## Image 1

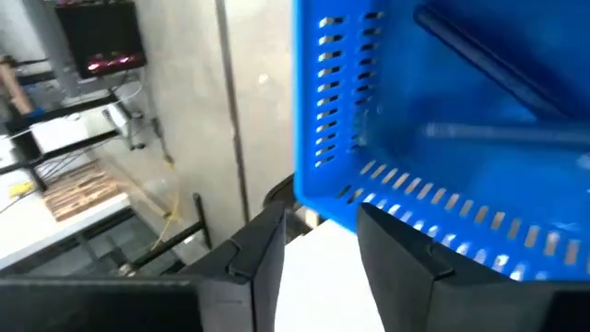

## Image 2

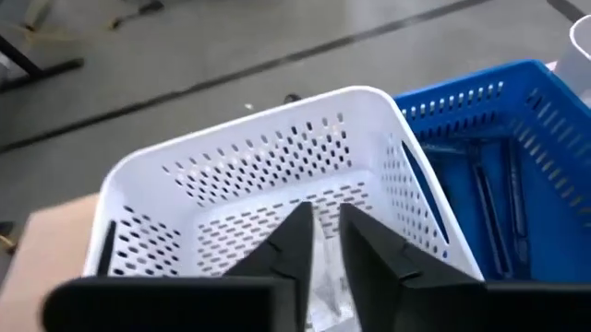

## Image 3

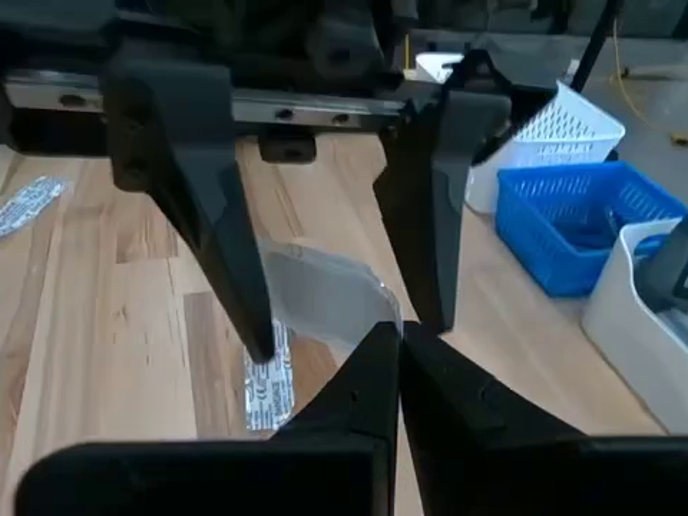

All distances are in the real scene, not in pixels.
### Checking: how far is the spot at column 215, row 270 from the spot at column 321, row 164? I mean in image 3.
Around 14.6 inches.

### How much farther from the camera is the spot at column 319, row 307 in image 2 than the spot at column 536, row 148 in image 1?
3.1 inches.

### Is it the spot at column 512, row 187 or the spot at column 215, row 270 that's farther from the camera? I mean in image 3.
The spot at column 512, row 187.

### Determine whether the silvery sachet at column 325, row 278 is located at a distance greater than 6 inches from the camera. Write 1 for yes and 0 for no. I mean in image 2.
1

